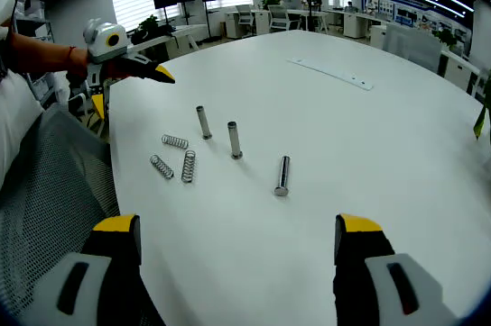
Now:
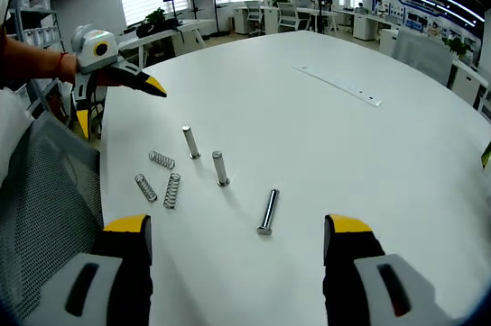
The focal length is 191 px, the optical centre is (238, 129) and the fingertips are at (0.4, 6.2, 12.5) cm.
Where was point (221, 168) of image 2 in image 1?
[235, 140]
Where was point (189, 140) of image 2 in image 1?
[202, 119]
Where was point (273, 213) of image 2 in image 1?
[287, 176]
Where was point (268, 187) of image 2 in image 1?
[279, 155]
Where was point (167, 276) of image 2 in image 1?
[182, 253]
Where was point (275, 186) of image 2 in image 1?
[285, 154]
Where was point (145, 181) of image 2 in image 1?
[161, 161]
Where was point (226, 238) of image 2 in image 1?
[245, 202]
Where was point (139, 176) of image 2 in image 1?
[153, 157]
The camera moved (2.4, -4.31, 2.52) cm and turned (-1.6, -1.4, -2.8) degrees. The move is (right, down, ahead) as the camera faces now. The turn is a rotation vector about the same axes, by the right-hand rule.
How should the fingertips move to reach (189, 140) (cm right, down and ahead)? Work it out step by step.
Same point in image 1: (202, 119)
Lens distortion: small
Corrected for the turn = (202, 119) rotated by (1.6, 1.4, 2.8) degrees = (207, 112)
Parallax in y = 112 - 140 = -28 px
Pixels from centre = 112 - 129 = -17 px
Depth = (focal length * move down - pixels from centre * move ahead) / parallax = (191 * (-4.31) - (-17) * 2.52) / (-28) = (-823.21 - (-42.84)) / (-28) = -780.37 / (-28) = 27.9 cm
Right of the camera = (x - centre x) * depth / focal length = (189 - 238) * 27.9 / 191 = -7.2 cm
Down from the camera = (y - centre y) * depth / focal length = (140 - 129) * 27.9 / 191 = 1.6 cm
From the fingertips = (right, down, depth) - fingertips = (-7.2, 1.6, 27.9) - (0.4, 6.2, 12.5) = (-7.6, -4.6, 15.4) cm
Between the fingers? no
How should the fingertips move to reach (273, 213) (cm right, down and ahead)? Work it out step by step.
Same point in image 1: (287, 176)
Lens distortion: too large to triangulate
Estimated depth ~ 20.8 cm
Right of the camera ~ 4.1 cm
Down from the camera ~ 10.1 cm
From the fingertips = (right, down, depth) - fingertips = (4.1, 10.1, 20.8) - (0.4, 6.2, 12.5) = (3.7, 3.9, 8.3) cm
Between the fingers? no
